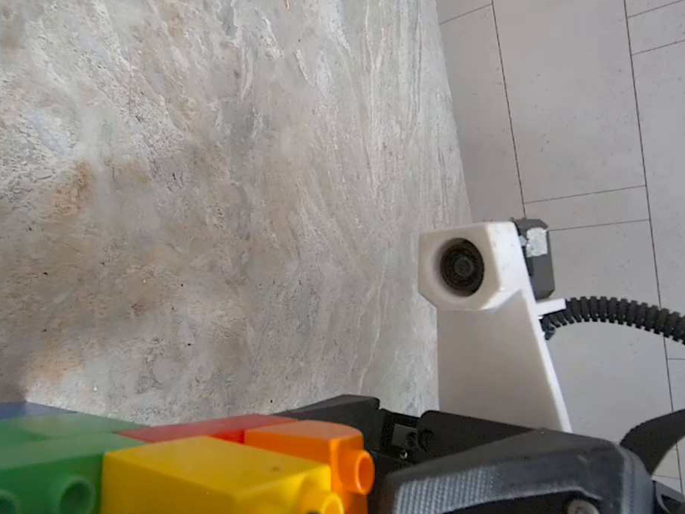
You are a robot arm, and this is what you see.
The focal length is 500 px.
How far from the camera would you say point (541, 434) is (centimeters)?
I'd estimate 17.2 cm.

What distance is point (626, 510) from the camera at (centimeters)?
Roughly 16.3 cm from the viewpoint.

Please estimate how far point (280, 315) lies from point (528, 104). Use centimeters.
Looks like 49.9 cm.

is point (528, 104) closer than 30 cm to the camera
no

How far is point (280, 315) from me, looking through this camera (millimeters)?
It's 318 mm away.

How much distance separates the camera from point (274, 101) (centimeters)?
That's 32.9 cm.

